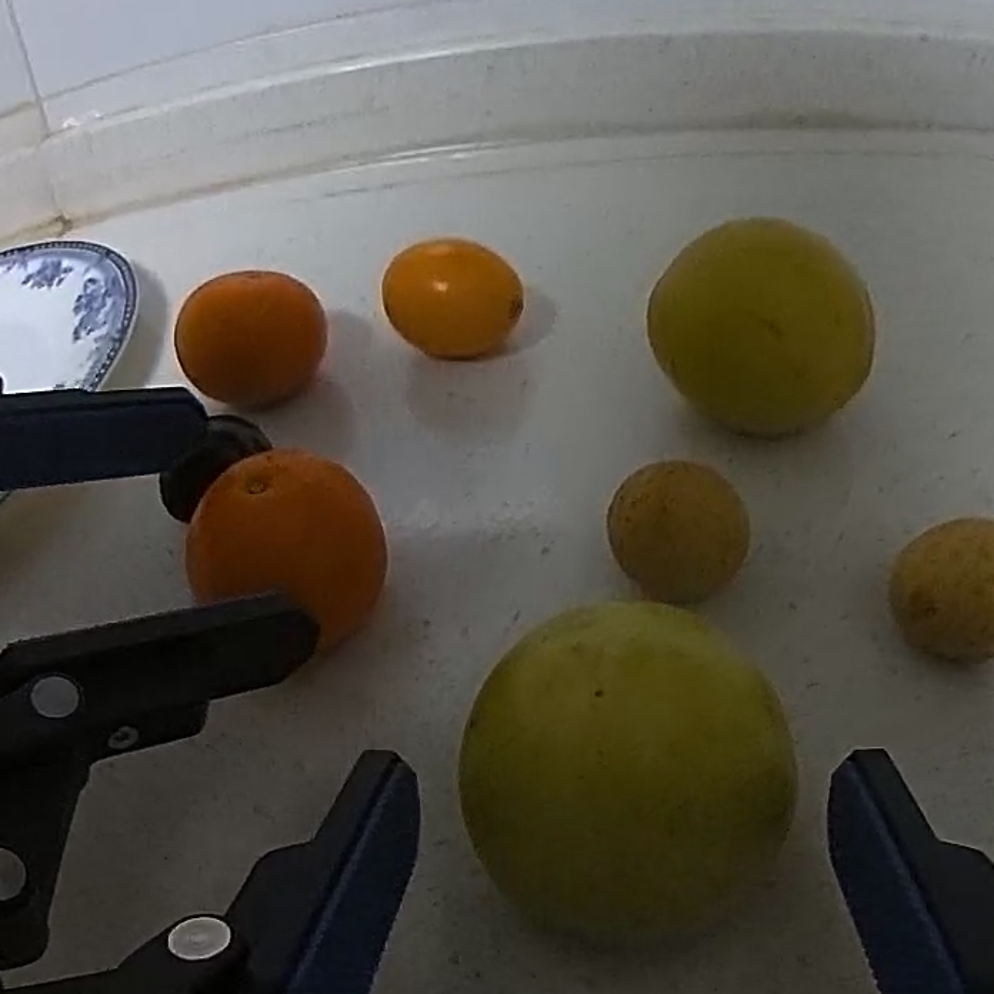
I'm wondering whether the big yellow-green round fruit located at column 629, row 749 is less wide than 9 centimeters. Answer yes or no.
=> yes
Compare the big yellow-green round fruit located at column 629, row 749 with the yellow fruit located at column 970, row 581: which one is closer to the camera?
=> big yellow-green round fruit
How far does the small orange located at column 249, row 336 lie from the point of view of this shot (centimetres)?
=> 19.7
